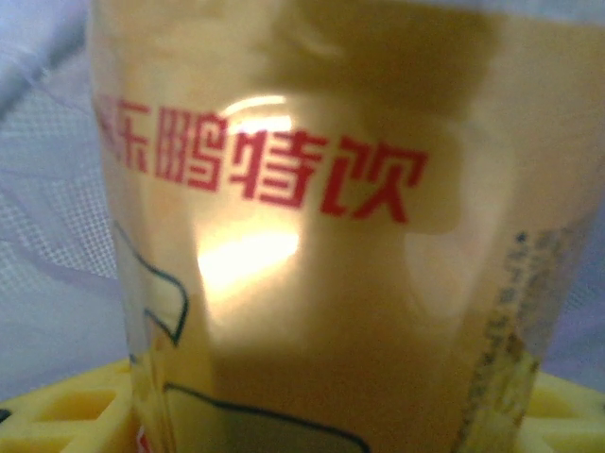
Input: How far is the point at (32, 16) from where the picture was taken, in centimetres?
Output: Roughly 12.1 centimetres.
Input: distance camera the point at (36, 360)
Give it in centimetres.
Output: Depth: 15.1 centimetres.
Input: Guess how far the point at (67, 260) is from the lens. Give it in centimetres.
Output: 16.6 centimetres or so.
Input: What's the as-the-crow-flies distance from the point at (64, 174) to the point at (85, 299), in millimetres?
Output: I get 63 millimetres.
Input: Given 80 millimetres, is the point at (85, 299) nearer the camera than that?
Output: Nope.
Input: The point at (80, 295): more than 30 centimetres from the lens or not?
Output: Nope.
